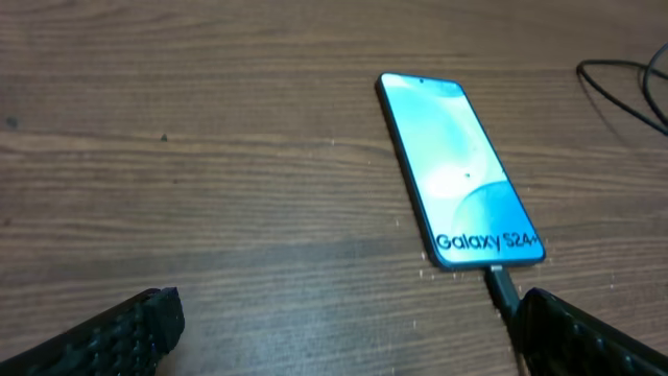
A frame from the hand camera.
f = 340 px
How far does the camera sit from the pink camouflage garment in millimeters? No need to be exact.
Not found
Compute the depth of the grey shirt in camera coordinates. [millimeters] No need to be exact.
Not found
